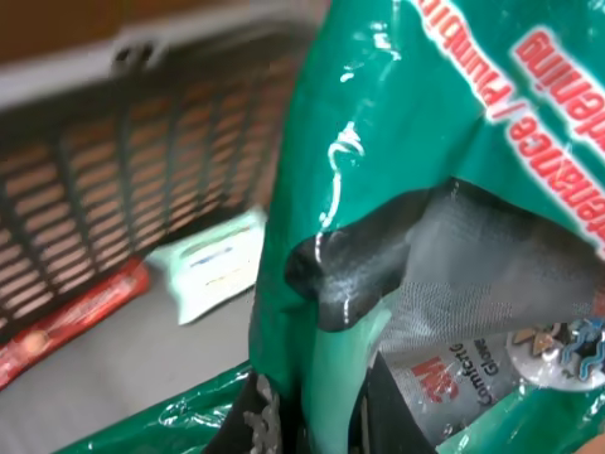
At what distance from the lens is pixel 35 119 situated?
0.205 meters

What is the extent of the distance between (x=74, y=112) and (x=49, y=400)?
255 millimetres

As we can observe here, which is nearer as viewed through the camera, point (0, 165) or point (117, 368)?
point (0, 165)

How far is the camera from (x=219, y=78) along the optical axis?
0.895ft

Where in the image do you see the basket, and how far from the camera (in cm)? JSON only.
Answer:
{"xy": [80, 165], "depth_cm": 25.5}

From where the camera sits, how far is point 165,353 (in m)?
0.387

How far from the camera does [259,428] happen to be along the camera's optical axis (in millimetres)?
63

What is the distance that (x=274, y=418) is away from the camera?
6.5 cm

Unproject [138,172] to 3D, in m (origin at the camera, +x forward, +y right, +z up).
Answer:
(0.299, -0.116, 0.039)

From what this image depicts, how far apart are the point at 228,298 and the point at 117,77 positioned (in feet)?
0.832

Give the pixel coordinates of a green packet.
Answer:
[456, 115]

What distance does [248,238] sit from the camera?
0.438 m

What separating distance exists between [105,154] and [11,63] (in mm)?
78

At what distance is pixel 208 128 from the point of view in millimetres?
311

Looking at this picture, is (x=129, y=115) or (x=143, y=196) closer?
(x=129, y=115)

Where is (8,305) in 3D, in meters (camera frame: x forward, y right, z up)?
(0.324, -0.223, -0.060)

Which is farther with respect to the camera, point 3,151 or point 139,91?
point 139,91

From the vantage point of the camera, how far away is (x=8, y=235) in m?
0.263

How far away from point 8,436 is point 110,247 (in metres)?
0.162
